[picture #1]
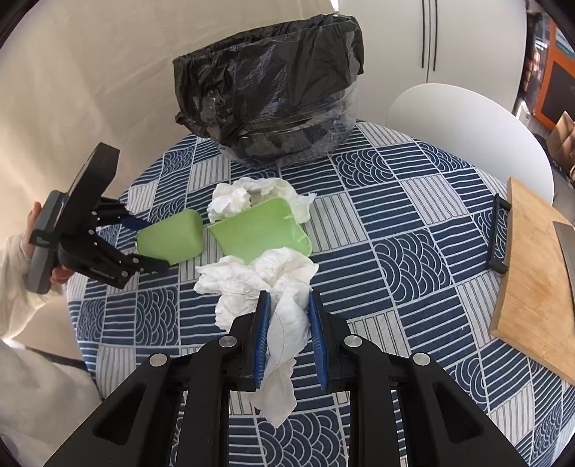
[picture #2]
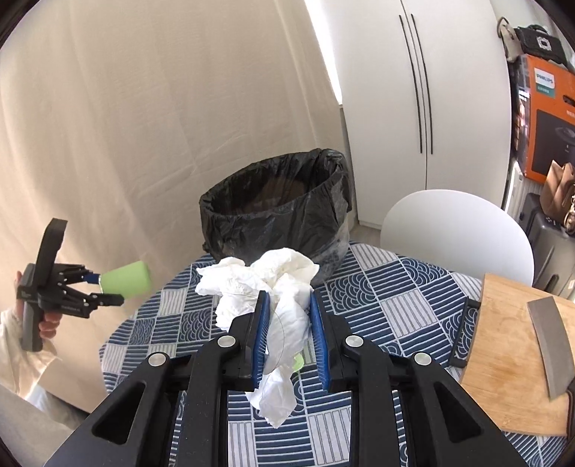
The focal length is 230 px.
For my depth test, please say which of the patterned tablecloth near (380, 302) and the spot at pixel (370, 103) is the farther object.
the spot at pixel (370, 103)

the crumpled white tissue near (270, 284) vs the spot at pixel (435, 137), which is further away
the spot at pixel (435, 137)

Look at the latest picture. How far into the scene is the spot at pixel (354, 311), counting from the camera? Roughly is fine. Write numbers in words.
thirty-four centimetres

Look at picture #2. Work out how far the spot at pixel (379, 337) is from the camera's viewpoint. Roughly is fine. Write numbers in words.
twenty-nine centimetres

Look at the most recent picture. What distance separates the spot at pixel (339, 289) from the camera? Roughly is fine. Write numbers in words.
thirty-eight centimetres

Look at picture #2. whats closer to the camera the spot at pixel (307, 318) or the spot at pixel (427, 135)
the spot at pixel (307, 318)

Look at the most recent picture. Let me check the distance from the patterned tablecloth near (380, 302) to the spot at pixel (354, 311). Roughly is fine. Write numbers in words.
four centimetres

